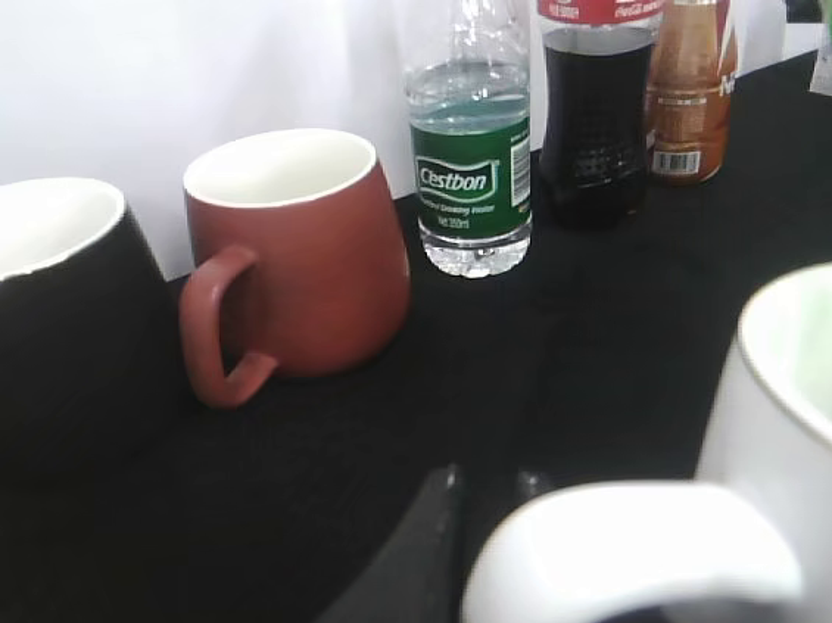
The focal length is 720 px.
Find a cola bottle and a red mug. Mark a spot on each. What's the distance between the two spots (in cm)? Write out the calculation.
Cola bottle: at (597, 112), depth ≈ 38.2 cm
Red mug: at (295, 249), depth ≈ 27.5 cm
Gap across the image ≈ 15.7 cm
Depth gap = 38.2 - 27.5 = 10.7 cm
Distance = sqrt(gap across the image^2 + depth gap^2) = sqrt(15.7^2 + 10.7^2) = 19.0 cm
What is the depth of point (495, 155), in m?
0.343
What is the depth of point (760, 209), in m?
0.412
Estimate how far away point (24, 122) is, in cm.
33.8
